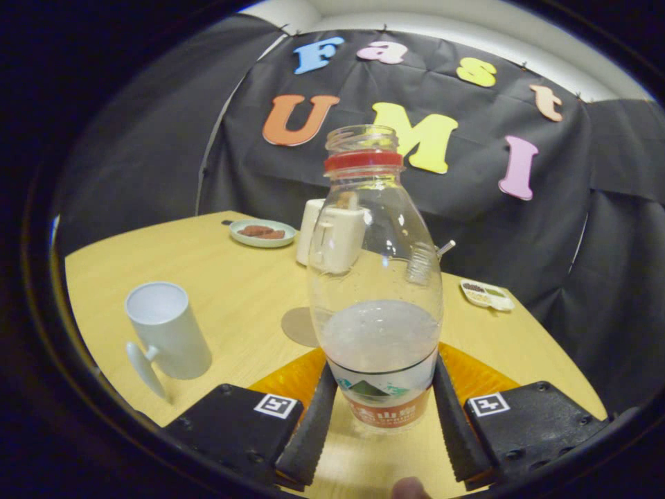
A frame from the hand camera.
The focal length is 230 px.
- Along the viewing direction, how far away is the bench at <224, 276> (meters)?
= 0.435
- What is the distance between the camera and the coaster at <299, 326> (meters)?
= 0.333
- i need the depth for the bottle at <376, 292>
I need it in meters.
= 0.083
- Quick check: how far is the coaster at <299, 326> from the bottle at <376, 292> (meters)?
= 0.284
